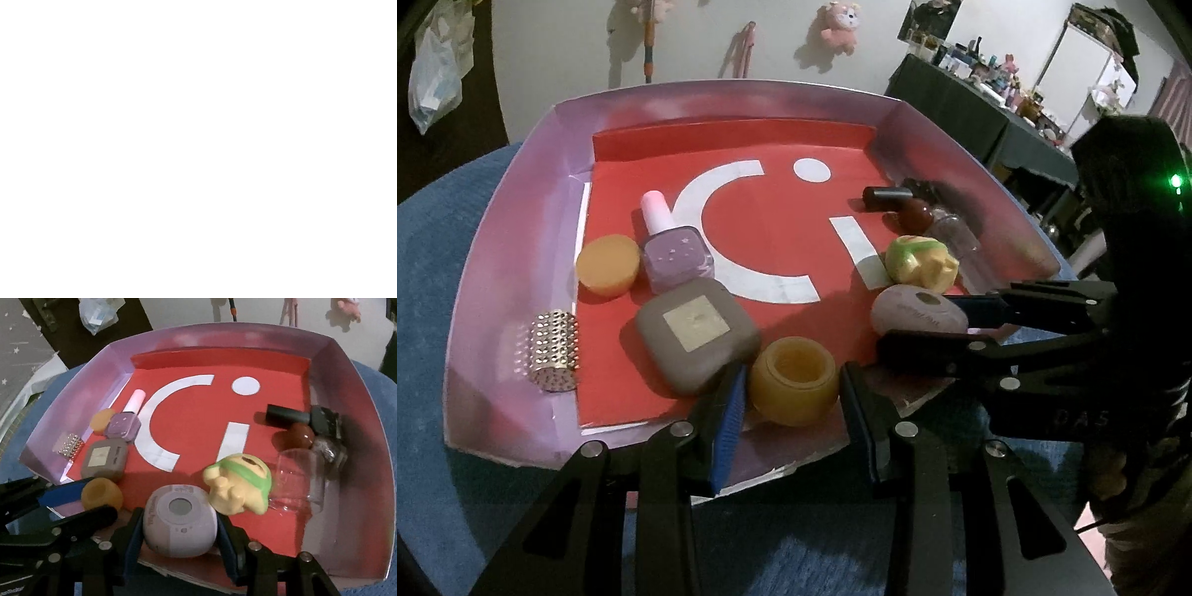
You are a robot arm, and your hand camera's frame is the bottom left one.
Operator: How wide is the lilac rounded gadget @ column 180, row 521, so I know how far to open the claw?
(a) 80 mm (b) 151 mm (c) 23 mm (d) 43 mm
Robot: (d) 43 mm
Operator: Compare the depth of the lilac rounded gadget @ column 180, row 521 and the dark bottle @ column 322, row 421. Which is farther?
(a) the dark bottle (b) the lilac rounded gadget
Robot: (a) the dark bottle
Operator: Estimate how far the dark bottle @ column 322, row 421 lies from the lilac rounded gadget @ column 180, row 521 in the physical scene.
(a) 74 mm (b) 141 mm
Robot: (b) 141 mm
